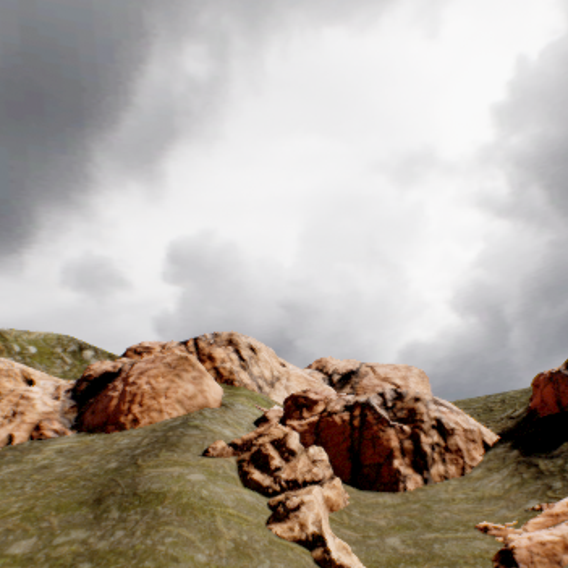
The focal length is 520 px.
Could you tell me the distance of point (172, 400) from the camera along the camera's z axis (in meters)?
32.6

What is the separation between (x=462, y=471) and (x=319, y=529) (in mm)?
11801

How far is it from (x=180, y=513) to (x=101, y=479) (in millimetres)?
5748

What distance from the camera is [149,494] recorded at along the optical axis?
19.0m

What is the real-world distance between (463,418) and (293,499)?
14.0m

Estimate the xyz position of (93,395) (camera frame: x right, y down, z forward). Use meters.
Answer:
(-13.29, 8.27, 37.08)

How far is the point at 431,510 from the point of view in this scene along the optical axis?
20.9 meters

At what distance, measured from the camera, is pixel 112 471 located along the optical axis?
22318 millimetres

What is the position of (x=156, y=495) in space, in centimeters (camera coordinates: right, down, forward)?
(-475, 808, 1883)

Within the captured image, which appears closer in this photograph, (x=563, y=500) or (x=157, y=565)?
(x=157, y=565)

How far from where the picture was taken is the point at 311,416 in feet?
98.8

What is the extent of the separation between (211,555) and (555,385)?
74.4ft

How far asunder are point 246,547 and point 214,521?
1.63 m

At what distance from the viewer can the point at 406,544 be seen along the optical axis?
17.6m

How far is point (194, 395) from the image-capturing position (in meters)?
33.9

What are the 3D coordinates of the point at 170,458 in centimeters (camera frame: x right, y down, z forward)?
(-502, 801, 2275)

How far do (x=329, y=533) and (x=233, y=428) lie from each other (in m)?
13.8

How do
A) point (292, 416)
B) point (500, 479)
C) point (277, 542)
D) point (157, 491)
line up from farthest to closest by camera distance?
point (292, 416), point (500, 479), point (157, 491), point (277, 542)

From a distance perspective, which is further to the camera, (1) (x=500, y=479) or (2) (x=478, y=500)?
(1) (x=500, y=479)

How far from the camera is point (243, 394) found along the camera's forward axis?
154ft

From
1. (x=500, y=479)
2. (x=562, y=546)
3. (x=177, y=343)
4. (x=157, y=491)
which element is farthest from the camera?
(x=177, y=343)

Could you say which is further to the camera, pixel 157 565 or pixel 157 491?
pixel 157 491

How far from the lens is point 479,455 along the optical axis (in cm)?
2719
